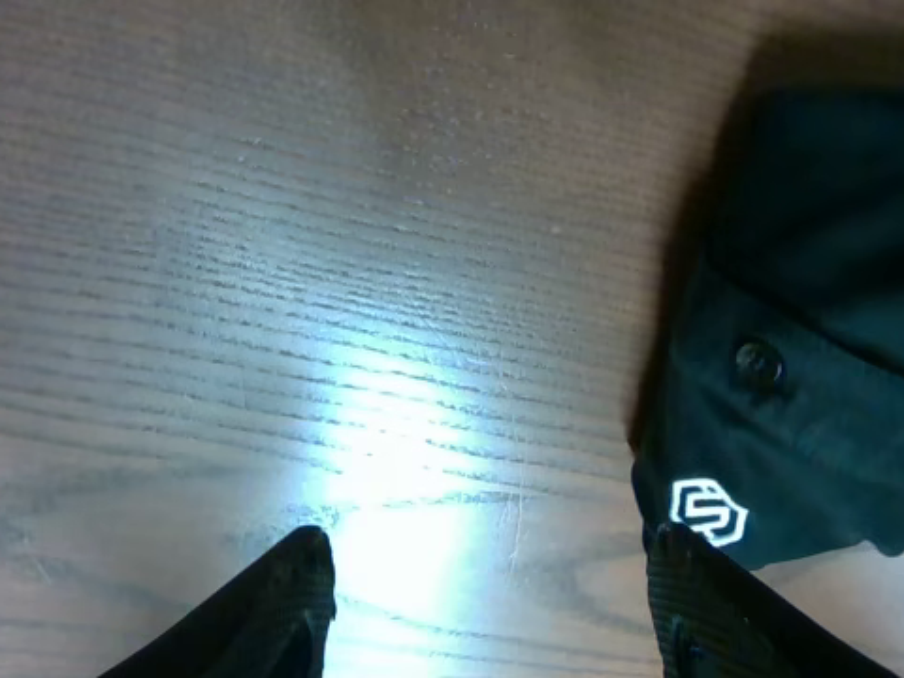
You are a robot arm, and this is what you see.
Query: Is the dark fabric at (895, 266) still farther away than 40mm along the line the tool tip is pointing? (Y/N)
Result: Y
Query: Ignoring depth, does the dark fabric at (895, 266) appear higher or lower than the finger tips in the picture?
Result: higher
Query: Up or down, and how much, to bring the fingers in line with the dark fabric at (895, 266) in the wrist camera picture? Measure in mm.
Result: up: 24
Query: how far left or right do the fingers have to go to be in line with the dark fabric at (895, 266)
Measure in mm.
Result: right: 98
